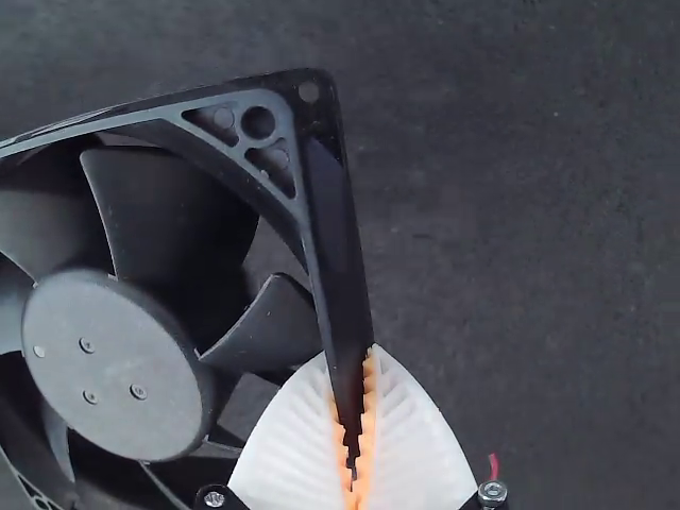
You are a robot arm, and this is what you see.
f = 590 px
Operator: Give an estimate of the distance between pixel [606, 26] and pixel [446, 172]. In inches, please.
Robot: Roughly 3.1 inches
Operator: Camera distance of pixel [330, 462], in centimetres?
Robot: Roughly 11.5 centimetres
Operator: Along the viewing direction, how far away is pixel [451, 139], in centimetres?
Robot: Roughly 18.8 centimetres
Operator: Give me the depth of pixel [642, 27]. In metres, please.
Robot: Roughly 0.158 metres
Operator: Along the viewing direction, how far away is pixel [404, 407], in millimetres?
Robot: Roughly 125 millimetres
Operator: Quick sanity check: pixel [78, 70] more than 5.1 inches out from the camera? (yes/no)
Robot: Yes
